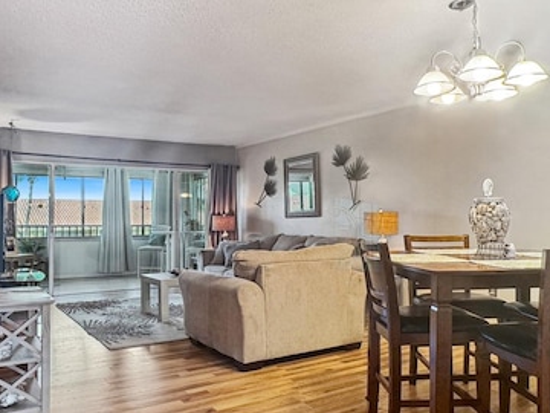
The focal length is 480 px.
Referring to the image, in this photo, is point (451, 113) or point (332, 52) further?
point (451, 113)

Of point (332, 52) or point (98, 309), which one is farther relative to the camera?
point (98, 309)

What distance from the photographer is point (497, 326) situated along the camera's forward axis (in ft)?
6.81

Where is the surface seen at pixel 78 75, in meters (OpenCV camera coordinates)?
(-1.72, -1.14, 4.26)

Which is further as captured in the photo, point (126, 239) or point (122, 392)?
point (126, 239)

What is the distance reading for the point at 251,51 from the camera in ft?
12.0

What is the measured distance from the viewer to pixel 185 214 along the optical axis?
313 inches

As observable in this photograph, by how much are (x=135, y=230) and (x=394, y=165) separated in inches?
180

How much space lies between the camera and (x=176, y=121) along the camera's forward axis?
20.4ft

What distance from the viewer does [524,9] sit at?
9.57 feet

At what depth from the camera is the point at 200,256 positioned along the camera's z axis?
707 cm

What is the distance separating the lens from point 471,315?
2.37 meters

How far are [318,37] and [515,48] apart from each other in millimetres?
1429

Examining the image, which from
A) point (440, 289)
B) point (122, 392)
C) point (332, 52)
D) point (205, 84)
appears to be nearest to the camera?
point (440, 289)

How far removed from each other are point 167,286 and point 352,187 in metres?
2.54

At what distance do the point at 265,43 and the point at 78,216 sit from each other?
517 cm

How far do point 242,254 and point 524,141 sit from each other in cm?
262

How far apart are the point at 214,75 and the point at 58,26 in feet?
4.58

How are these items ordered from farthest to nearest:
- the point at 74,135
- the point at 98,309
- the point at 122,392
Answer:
the point at 74,135 → the point at 98,309 → the point at 122,392

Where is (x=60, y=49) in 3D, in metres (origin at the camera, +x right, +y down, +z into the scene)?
(-1.59, -1.16, 3.62)

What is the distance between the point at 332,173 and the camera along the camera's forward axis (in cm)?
633

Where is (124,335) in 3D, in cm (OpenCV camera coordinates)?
(-138, 119, 443)

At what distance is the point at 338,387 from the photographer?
304 centimetres
